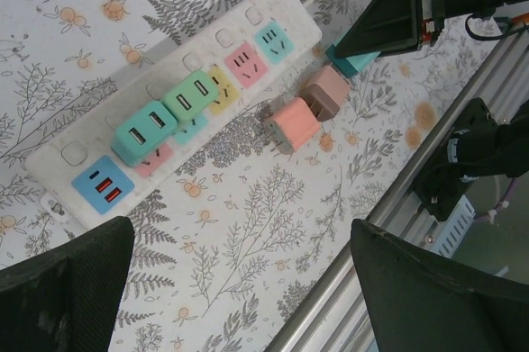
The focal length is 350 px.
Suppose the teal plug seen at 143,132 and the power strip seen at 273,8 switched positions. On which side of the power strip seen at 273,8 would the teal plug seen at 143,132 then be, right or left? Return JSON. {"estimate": "right"}
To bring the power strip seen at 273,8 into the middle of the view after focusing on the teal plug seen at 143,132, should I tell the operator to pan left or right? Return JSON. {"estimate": "right"}
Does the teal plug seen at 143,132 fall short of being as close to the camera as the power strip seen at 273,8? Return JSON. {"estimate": "no"}
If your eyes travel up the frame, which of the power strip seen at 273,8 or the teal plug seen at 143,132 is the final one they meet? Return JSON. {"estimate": "the power strip"}
